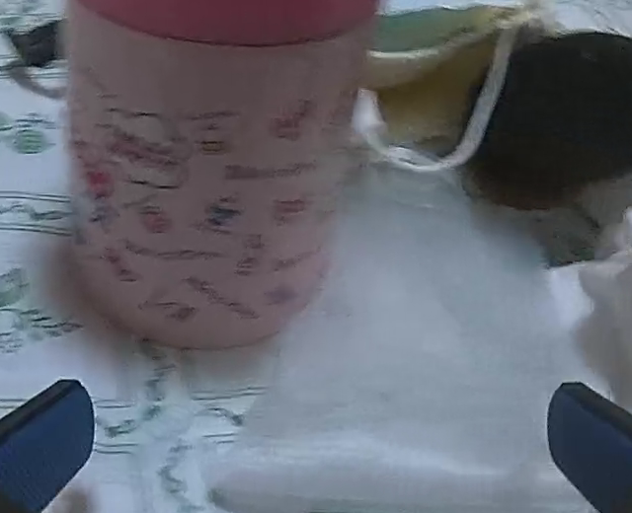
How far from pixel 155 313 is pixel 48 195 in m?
0.070

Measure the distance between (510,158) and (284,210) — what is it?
0.334 ft

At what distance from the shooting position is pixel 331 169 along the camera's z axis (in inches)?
7.67

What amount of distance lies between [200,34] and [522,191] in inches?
6.01

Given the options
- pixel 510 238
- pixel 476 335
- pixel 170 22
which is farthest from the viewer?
pixel 510 238

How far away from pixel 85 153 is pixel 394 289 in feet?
0.375

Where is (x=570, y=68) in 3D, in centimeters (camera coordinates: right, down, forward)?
(9.0, -6.6, 24.6)

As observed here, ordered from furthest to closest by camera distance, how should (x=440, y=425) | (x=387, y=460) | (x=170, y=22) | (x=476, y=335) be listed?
(x=476, y=335)
(x=440, y=425)
(x=387, y=460)
(x=170, y=22)

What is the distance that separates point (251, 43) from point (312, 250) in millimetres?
78

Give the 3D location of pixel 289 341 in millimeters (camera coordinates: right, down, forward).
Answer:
(-8, 27, 229)

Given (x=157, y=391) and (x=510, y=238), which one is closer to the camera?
(x=157, y=391)

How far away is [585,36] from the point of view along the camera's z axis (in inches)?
9.96

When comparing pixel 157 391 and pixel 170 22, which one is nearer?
pixel 170 22

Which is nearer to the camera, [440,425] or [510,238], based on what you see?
[440,425]

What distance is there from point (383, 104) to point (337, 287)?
6.9 cm

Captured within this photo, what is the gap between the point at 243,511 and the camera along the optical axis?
18.7 cm

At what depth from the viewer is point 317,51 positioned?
0.521 feet

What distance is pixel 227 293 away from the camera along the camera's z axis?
0.206 m

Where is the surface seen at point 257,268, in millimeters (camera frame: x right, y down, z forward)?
(-16, 3, 203)

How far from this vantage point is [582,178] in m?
0.246

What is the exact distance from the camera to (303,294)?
22.6 cm

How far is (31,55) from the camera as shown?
288 millimetres

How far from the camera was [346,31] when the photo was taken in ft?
0.525
